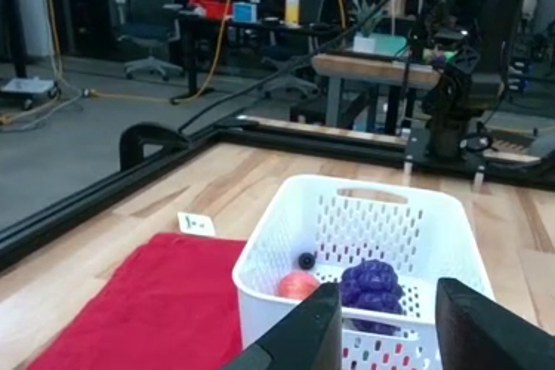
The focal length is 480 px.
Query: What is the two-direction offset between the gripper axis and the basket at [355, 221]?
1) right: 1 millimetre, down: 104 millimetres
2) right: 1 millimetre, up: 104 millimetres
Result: 1
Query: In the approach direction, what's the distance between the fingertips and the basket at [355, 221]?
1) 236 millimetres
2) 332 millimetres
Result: 2
